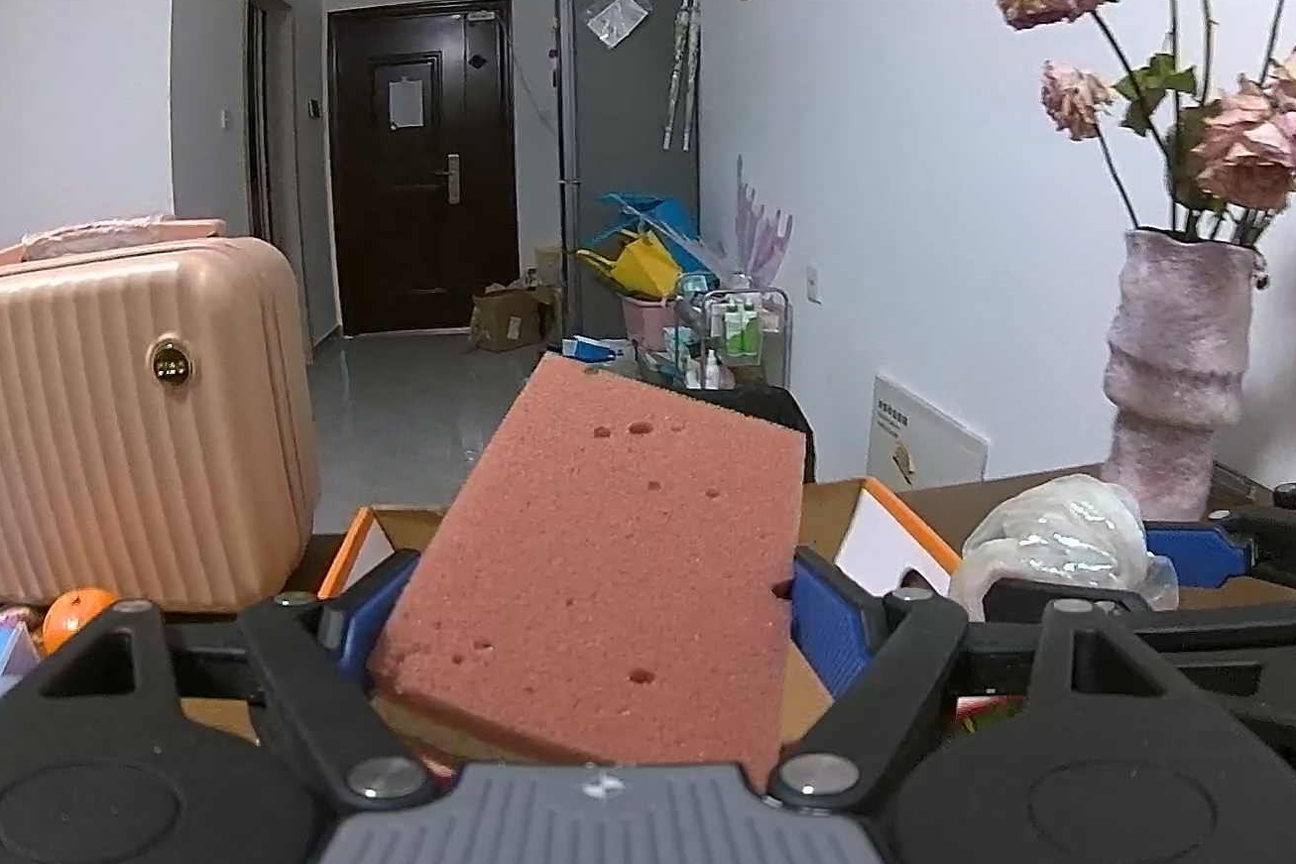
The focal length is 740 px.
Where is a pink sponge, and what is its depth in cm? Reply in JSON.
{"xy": [590, 604], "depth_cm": 12.6}
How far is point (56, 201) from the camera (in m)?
2.194
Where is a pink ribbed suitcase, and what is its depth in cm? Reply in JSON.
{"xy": [105, 416], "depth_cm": 37.2}
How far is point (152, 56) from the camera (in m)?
2.130
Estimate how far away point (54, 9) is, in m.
1.979
